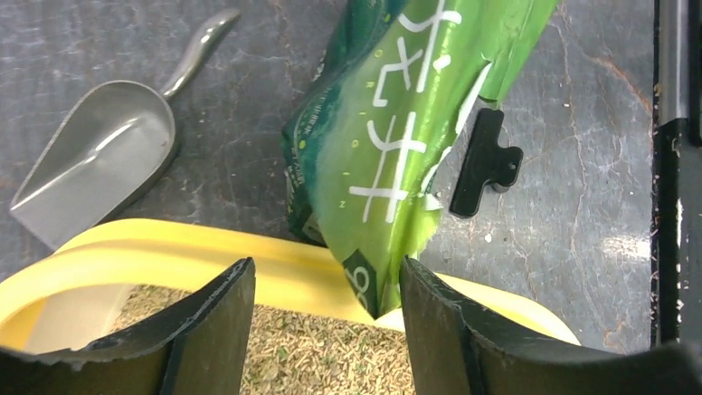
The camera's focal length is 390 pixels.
Someone sees this photo directly on a screen. Which half, left or right, should they look at to find the black clip?
A: right
B: left
=> A: right
If the goal is to get the black clip nearer the photo's vertical midline, should I tap its right or left side?
A: left
B: right
=> B: right
